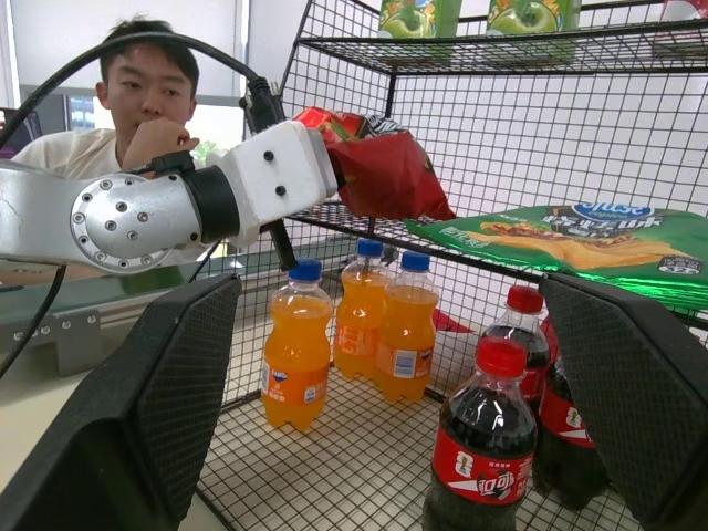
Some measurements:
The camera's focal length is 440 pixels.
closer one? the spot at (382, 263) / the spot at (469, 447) The spot at (469, 447).
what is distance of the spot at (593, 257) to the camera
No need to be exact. ~27 cm.
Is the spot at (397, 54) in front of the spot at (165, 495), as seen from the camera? No.
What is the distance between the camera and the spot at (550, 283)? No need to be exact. ~10 cm.
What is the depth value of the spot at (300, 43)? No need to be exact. ~40 cm.
